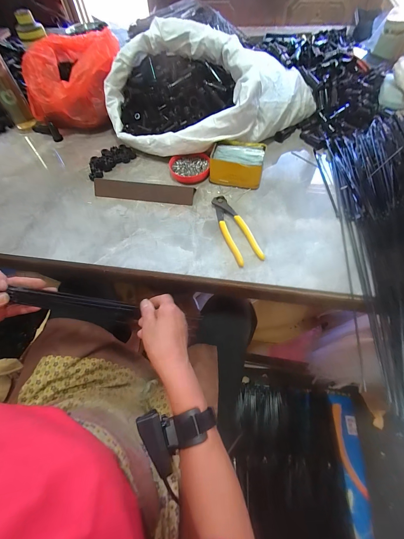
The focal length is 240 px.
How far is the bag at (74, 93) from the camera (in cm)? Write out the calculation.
Edge pixels: (87, 32), (87, 129)
Real size across the view ≈ 25.9 cm
Apparent size = 129 - 32 = 97 px
Depth = focal length * real size / apparent size = 240 * 25.9 / 97 = 64.1 cm
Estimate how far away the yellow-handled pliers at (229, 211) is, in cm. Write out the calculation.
Edge pixels: (211, 201), (243, 262)
Real size across the view ≈ 13.0 cm
Apparent size = sqrt((243 - 211)^2 + (262 - 201)^2) = 69 px
Depth = focal length * real size / apparent size = 240 * 13.0 / 69 = 45.2 cm
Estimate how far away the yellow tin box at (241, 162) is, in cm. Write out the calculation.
Edge pixels: (209, 165), (263, 165)
Real size across the view ≈ 11.4 cm
Apparent size = 263 - 209 = 54 px
Depth = focal length * real size / apparent size = 240 * 11.4 / 54 = 50.7 cm
